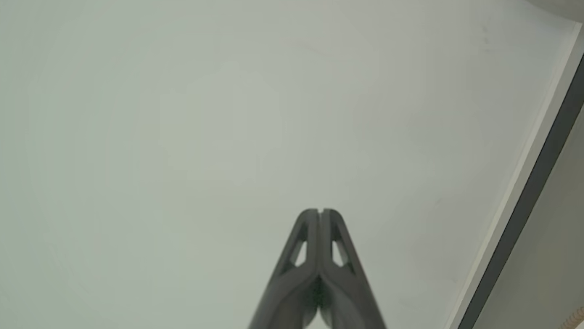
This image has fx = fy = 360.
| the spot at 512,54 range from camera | 533 mm. |
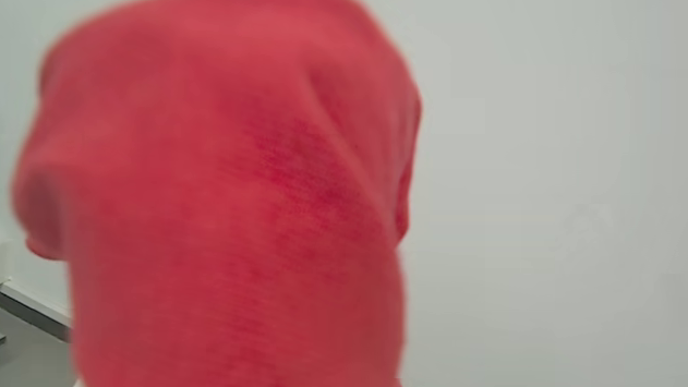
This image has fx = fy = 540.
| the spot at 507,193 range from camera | 560 mm. |
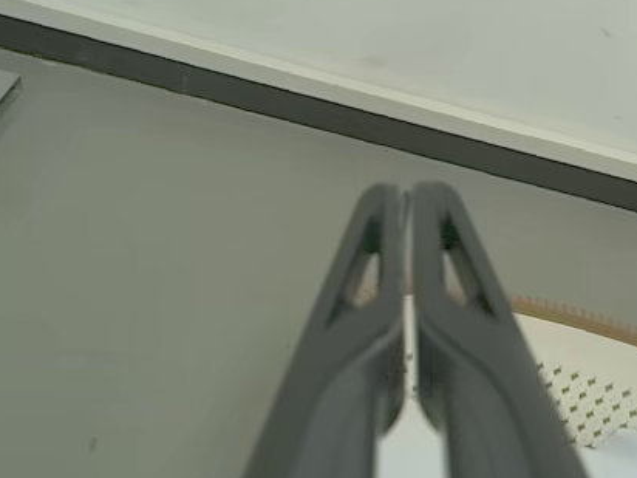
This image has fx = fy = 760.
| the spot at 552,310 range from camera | 495 mm. |
